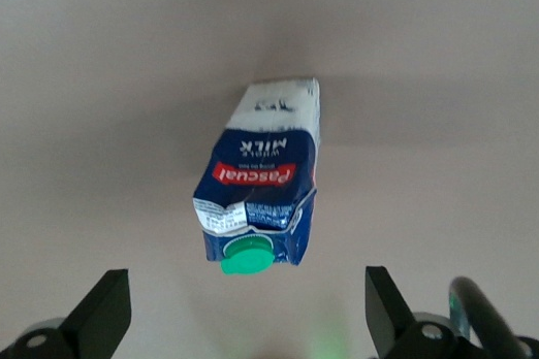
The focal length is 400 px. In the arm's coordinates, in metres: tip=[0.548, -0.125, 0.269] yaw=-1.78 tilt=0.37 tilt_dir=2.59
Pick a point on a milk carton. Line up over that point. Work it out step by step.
Milk carton: at (254, 194)
Going straight down, the gripper lands at: (294, 68)
Offset right in the picture ≈ -0.011 m
Offset up in the picture ≈ -0.023 m
Picture right, in the arm's axes = (cos(yaw), sin(yaw)) = (cos(-1.78), sin(-1.78)) = (-0.208, -0.978)
Picture up, in the arm's axes = (-sin(yaw), cos(yaw)) = (0.978, -0.208)
Move = offset right × picture right + offset up × picture up = -0.011 × (-0.208, -0.978) + (-0.023) × (0.978, -0.208) = (-0.020, 0.016) m
Target = tip + move = (0.548, -0.125) + (-0.020, 0.016) = (0.528, -0.109) m
Length of the move = √((-0.020)² + 0.016²) = 0.026 m
Lined up already (within 0.02 m)? 0.026 ≥ 0.02, so no
